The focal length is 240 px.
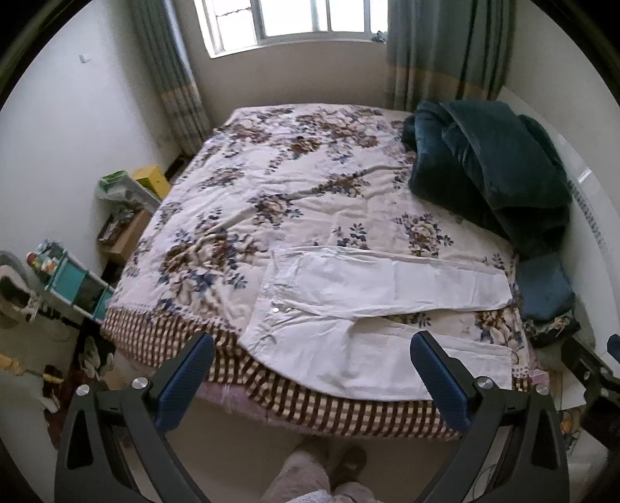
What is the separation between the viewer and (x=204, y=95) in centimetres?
163.2

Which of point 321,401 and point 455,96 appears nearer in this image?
point 321,401

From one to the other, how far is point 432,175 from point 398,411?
2.658ft

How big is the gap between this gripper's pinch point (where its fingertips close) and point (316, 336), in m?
0.52

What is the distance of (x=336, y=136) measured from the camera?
1138 mm

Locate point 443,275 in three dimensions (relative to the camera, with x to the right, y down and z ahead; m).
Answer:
(0.435, 0.048, 0.703)

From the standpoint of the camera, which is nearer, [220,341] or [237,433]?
[220,341]

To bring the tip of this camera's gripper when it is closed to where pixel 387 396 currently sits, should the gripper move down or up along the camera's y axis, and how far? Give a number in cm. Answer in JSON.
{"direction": "down", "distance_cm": 31.2}

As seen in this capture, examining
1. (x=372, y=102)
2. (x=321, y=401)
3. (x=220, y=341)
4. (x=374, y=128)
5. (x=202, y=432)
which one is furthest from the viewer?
(x=372, y=102)

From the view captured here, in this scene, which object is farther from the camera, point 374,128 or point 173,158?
point 173,158

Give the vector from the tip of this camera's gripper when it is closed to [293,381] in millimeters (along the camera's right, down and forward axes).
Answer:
(-44, 273, 425)

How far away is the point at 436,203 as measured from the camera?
85.2 cm

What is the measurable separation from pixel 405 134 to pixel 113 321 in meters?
1.62

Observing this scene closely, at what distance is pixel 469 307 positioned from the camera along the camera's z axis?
2.047ft

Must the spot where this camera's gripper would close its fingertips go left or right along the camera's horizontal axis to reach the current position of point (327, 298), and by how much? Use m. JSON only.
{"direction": "right", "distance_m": 0.047}

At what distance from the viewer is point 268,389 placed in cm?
55.4

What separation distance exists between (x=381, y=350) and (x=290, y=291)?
1.017ft

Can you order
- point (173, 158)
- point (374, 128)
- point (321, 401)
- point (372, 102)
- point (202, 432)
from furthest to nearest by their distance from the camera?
point (173, 158), point (372, 102), point (374, 128), point (202, 432), point (321, 401)

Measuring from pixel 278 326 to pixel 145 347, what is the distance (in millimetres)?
490

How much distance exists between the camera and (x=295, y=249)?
2.570ft

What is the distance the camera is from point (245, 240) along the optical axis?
0.81m

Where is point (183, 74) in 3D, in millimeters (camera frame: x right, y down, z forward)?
(-1067, -1558, 1311)

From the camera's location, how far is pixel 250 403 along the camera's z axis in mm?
544

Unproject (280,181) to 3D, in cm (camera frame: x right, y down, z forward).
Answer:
(-12.9, -33.9, 96.7)

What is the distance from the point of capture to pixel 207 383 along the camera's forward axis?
1.902 feet

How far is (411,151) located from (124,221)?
1880 millimetres

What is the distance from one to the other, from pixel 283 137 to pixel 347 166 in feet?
1.45
